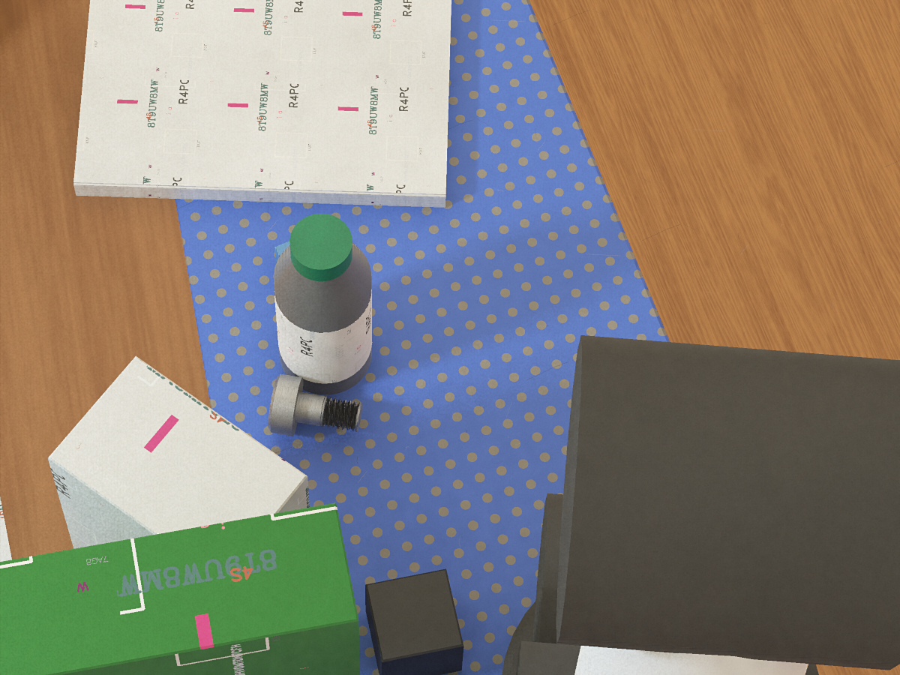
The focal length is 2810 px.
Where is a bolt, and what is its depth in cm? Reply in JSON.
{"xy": [307, 408], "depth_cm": 142.1}
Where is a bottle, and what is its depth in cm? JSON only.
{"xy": [323, 306], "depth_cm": 136.0}
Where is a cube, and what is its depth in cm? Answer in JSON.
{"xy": [414, 625], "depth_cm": 135.6}
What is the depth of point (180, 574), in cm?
109.5
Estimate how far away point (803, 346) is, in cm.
213.0
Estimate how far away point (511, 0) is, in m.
1.55
